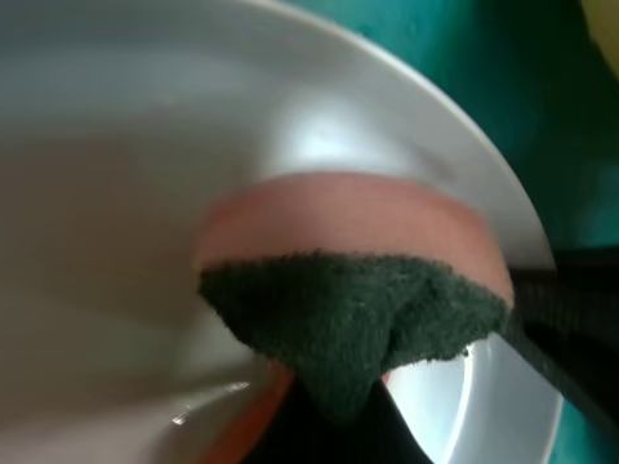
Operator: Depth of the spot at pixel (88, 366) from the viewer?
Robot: It's roughly 3 in from the lens.
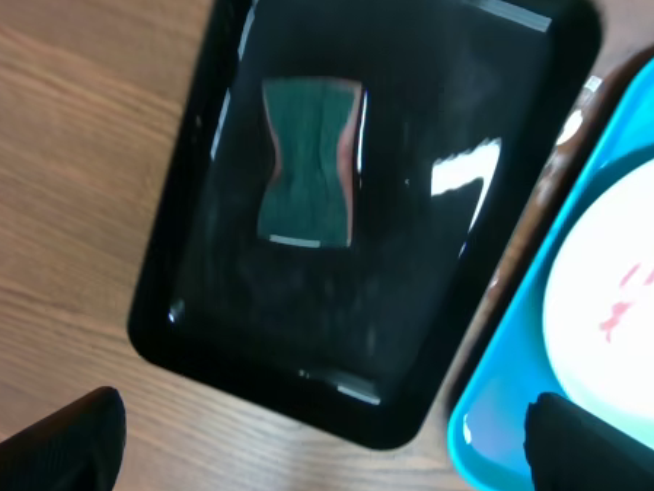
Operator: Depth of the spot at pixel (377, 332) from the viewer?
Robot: It's roughly 12 in from the lens.
